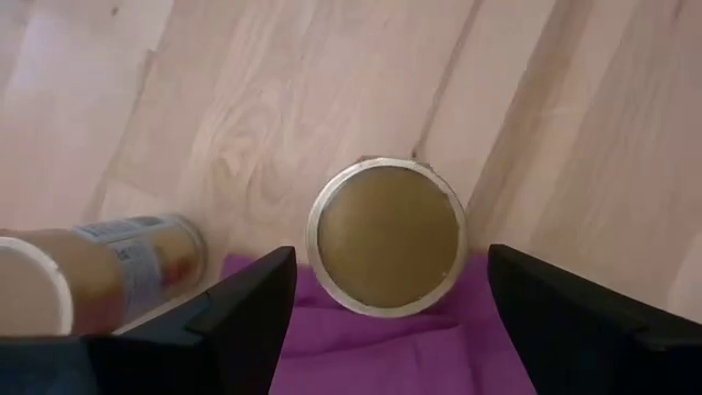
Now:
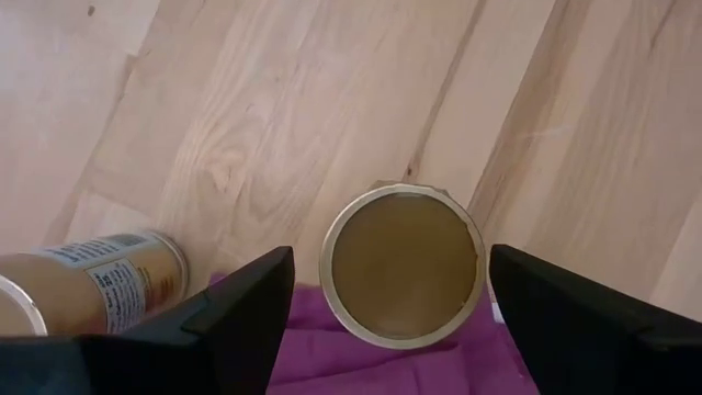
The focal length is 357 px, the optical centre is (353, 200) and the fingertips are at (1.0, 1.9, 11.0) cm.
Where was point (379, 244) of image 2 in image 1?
[363, 217]
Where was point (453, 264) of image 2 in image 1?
[436, 236]
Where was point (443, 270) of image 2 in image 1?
[426, 241]
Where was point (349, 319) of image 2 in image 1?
[333, 287]
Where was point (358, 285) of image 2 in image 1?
[343, 255]
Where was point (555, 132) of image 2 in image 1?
[566, 111]
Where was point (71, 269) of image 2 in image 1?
[93, 243]
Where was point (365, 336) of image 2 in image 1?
[350, 304]
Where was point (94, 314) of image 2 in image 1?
[113, 284]
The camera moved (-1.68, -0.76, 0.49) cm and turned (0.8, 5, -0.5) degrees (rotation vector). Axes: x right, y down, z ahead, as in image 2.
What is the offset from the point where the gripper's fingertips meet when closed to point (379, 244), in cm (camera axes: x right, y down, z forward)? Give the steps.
Match in image 1: (363, 217)
Lens distortion: small
Corrected for the turn = (363, 217) rotated by (-0.8, -5, 0.5) degrees = (332, 222)
Disparity in x = 332 - 379 = -47 px
Pixels from centre = 332 - 353 = -21 px
Depth = (focal length × move right - pixels from centre × move ahead) / disparity = (357 × (-1.68) - (-21) × 0.49) / (-47) = (-599.76 - (-10.29)) / (-47) = -589.47 / (-47) = 12.5 cm
Right of the camera = (x - centre x) × depth / focal length = (379 - 353) × 12.5 / 357 = 0.9 cm
Down from the camera = (y - centre y) × depth / focal length = (244 - 200) × 12.5 / 357 = 1.5 cm
From the fingertips = (right, down, depth) - fingertips = (0.9, 1.5, 12.5) - (1.0, 1.9, 11.0) = (-0.1, -0.4, 1.5) cm
Between the fingers? no
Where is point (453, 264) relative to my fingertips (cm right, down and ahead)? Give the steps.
Match in image 1: (436, 236)
Lens distortion: small
Corrected for the turn = (436, 236) rotated by (-0.8, -5, 0.5) degrees = (404, 241)
Disparity in x = 404 - 453 = -49 px
Pixels from centre = 404 - 353 = 51 px
Depth = (focal length × move right - pixels from centre × move ahead) / disparity = (357 × (-1.68) - 51 × 0.49) / (-49) = (-599.76 - 24.99) / (-49) = -624.75 / (-49) = 12.8 cm
Right of the camera = (x - centre x) × depth / focal length = (453 - 353) × 12.8 / 357 = 3.6 cm
Down from the camera = (y - centre y) × depth / focal length = (264 - 200) × 12.8 / 357 = 2.3 cm
From the fingertips = (right, down, depth) - fingertips = (3.6, 2.3, 12.8) - (1.0, 1.9, 11.0) = (2.6, 0.4, 1.8) cm
Between the fingers? no
